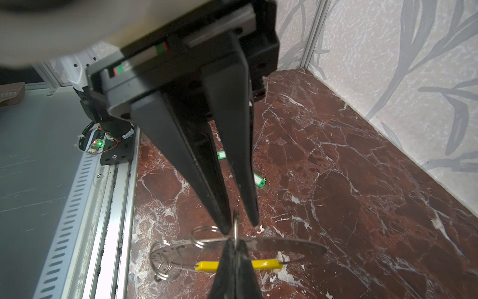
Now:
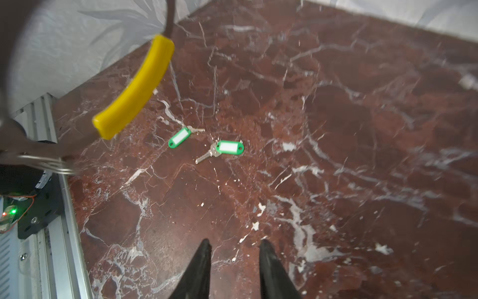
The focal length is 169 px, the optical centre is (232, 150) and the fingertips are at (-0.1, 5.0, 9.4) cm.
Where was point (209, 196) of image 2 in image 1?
[230, 203]
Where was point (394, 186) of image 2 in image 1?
[355, 263]
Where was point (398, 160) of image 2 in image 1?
[365, 248]
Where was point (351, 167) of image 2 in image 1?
[331, 236]
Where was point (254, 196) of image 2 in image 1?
[259, 219]
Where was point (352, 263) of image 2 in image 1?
[306, 295]
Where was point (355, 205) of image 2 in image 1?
[324, 261]
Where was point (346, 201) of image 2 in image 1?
[318, 255]
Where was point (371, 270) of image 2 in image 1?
out of view
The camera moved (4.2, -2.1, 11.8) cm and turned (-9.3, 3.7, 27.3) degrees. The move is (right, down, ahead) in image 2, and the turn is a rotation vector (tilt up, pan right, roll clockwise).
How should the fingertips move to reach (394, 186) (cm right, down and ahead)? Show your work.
Match in image 1: (355, 263)
Lens distortion: small, but non-square pixels can throw off triangulation
Depth by eye ≈ 21.6 cm
Right of the camera ≈ 20.8 cm
Down from the camera ≈ 4.2 cm
Offset = (right, down, depth) - fingertips = (20.8, 4.2, 21.6) - (-0.1, 5.0, 9.4) = (20.9, -0.8, 12.2) cm
Would closing now pinch that exact spot? no
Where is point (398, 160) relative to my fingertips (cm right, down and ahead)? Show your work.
Match in image 1: (365, 248)
Lens distortion: small, but non-square pixels can throw off triangulation
Depth by eye ≈ 23.0 cm
Right of the camera = (x - centre x) * depth / focal length = (398 - 232) * 23.0 / 169 = 22.6 cm
Down from the camera = (y - centre y) * depth / focal length = (160 - 150) * 23.0 / 169 = 1.4 cm
Offset = (right, down, depth) - fingertips = (22.6, 1.4, 23.0) - (-0.1, 5.0, 9.4) = (22.7, -3.6, 13.6) cm
Would closing now pinch that exact spot? no
